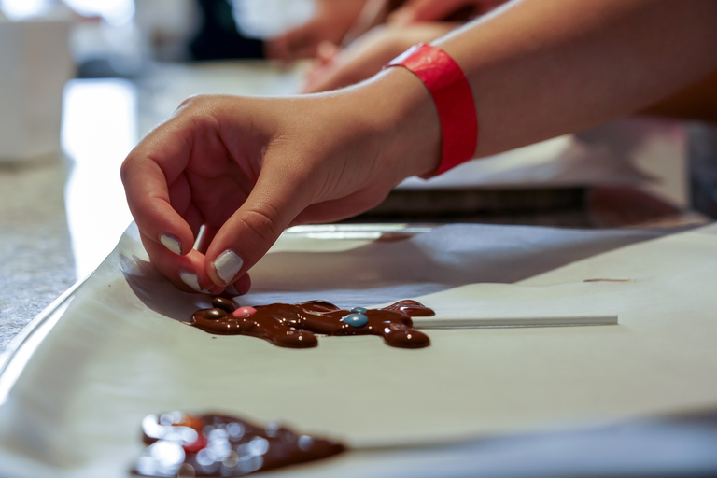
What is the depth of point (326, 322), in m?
0.37
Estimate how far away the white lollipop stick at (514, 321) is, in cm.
37.9
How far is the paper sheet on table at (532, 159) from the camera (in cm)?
79.7
